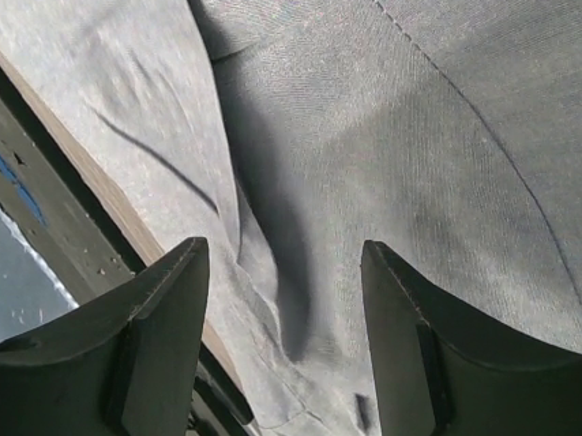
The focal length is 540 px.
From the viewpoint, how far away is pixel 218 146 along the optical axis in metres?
0.193

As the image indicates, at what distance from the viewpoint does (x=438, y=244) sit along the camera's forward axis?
164 mm

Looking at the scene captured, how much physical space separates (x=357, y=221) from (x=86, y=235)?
0.226 metres

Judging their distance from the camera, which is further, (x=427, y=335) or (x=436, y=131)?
(x=436, y=131)

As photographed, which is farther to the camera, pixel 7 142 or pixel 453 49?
pixel 7 142

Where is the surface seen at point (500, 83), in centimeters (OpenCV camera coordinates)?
(5.0, -3.2, 12.5)

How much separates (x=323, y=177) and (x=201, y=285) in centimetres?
6.0

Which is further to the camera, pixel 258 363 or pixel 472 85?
pixel 258 363

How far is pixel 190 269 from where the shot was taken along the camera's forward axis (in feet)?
0.401

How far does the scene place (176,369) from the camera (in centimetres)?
11.1

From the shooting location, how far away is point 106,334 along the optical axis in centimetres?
7.9

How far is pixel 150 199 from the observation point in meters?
0.267

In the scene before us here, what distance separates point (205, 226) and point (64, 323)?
0.159 m

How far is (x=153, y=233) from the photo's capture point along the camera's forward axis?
0.287 m

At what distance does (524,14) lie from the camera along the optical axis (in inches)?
4.44

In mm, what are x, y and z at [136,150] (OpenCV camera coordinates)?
(-71, -31, 243)

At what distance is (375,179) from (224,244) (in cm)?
9.5

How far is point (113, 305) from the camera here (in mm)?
94

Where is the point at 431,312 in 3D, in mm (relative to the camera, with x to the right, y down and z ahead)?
(24, 16, 92)

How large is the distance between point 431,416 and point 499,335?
16 millimetres

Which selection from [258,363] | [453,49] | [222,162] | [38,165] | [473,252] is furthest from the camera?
[38,165]

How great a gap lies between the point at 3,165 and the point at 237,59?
26.7 centimetres

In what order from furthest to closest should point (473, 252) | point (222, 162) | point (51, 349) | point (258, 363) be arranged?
point (258, 363)
point (222, 162)
point (473, 252)
point (51, 349)
